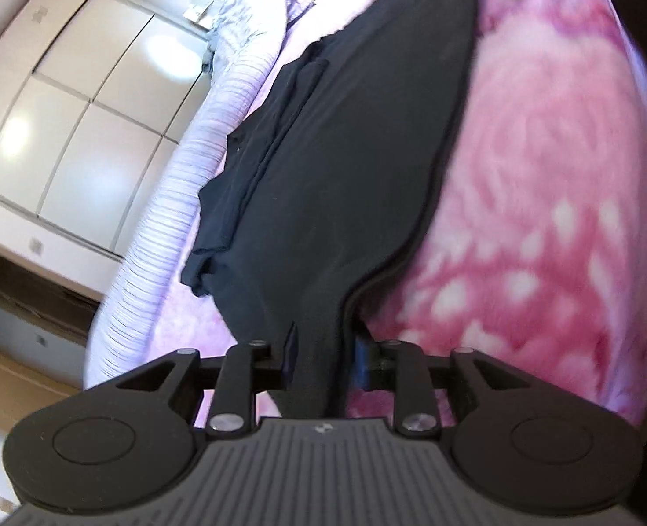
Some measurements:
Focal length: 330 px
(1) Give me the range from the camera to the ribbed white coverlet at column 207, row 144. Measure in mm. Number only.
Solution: 769
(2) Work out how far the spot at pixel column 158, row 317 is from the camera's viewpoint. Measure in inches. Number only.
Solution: 28.9
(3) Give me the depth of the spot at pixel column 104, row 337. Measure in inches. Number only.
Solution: 28.9
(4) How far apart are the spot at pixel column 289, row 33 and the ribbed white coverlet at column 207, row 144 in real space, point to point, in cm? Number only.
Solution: 50.5
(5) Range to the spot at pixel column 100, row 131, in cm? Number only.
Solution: 146.9
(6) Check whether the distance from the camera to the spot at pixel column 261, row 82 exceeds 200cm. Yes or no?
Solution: no
